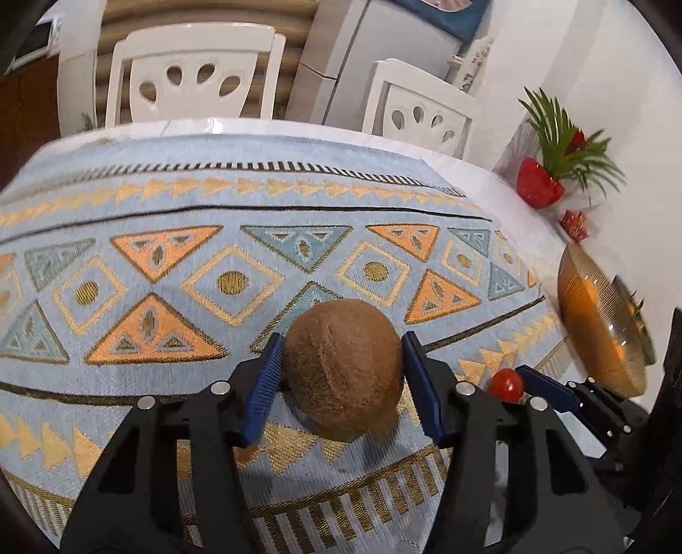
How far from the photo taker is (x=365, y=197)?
243 millimetres

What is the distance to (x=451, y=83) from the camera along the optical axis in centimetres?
66.6

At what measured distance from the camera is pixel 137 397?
0.087m

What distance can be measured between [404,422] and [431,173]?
376 mm

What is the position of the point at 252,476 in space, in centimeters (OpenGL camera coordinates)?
(-3.9, -9.0, -8.7)

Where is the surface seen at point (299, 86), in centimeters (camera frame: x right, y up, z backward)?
(-20.4, 92.7, -105.5)

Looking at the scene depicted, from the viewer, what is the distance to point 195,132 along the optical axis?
27.1 cm

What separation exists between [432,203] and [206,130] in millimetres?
308

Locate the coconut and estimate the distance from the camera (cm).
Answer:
[343, 369], 9.4 cm

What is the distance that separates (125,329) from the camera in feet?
0.342

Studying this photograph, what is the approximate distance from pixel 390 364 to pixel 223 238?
13.0cm

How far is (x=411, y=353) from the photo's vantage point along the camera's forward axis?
0.100 m

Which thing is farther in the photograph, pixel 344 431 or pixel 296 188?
pixel 296 188

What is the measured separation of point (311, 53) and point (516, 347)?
52.29 inches

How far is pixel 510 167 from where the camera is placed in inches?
25.58

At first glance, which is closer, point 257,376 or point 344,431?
point 257,376

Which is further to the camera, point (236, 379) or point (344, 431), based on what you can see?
point (344, 431)

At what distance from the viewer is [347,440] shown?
0.111m
